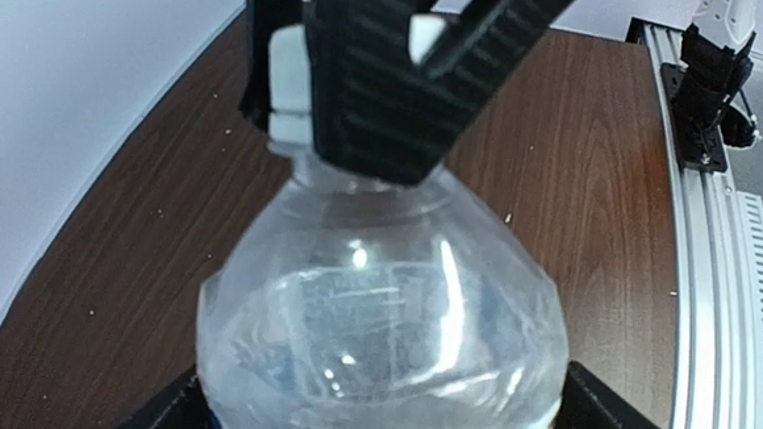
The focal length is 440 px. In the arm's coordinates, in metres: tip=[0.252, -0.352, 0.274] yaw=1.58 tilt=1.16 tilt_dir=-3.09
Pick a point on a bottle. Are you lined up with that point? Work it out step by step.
Bottle: at (379, 324)
Where the gripper would land if lowered straight down: (388, 390)
Error right in the image ~ 0.004 m
Error up in the image ~ -0.002 m
Image right, in the arm's axes = (cos(yaw), sin(yaw)) = (cos(1.58), sin(1.58)) = (-0.009, 1.000)
Image up, in the arm's axes = (-sin(yaw), cos(yaw)) = (-1.000, -0.009)
Move = error right * image right + error up * image up = 0.004 * (-0.009, 1.000) + (-0.002) * (-1.000, -0.009) = (0.002, 0.004) m
Target = tip + move = (0.252, -0.352) + (0.002, 0.004) = (0.254, -0.348) m
Length of the move = sqrt(0.002**2 + 0.004**2) = 0.004 m
Lined up (within 0.02 m)? 0.004 < 0.02, so yes
